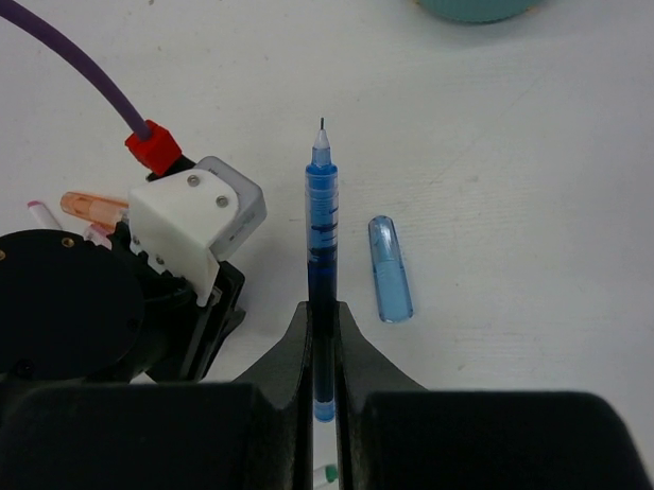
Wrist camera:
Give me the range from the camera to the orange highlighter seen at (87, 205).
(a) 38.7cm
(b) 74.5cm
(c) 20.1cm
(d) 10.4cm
a
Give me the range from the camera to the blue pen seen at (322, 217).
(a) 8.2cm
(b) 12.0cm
b
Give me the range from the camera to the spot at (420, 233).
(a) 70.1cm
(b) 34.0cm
b
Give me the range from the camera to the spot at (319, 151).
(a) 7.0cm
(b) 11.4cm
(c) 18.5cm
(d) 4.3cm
b
